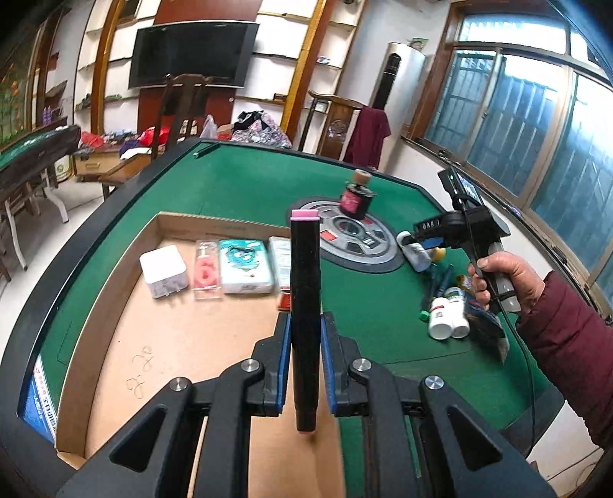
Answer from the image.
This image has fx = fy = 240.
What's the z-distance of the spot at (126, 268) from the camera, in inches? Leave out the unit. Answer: 7.8
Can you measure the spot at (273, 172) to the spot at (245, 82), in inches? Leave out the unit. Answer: 75.9
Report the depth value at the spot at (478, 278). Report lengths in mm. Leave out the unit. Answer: 243
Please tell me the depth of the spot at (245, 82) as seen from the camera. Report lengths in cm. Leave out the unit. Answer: 171.0
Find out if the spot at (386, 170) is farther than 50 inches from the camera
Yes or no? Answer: yes
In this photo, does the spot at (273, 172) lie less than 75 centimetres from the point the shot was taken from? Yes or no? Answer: yes
